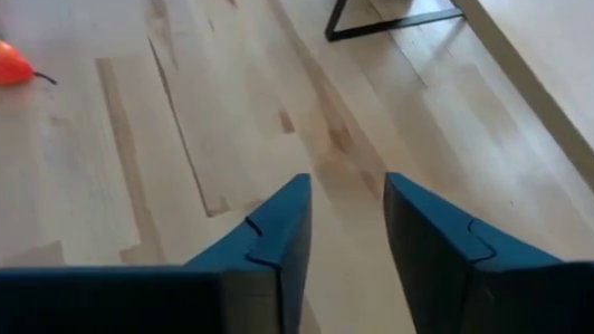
what sideways move puts the gripper in line with the fruit near column 6, row 69?
229 mm to the left
Please report the up or down distance, in the wrist camera image, between the gripper's pointing line and the fruit near column 6, row 69.
7 mm up
Looking down the gripper's axis, how far ahead of the tips is the fruit near column 6, row 69?
About 153 mm
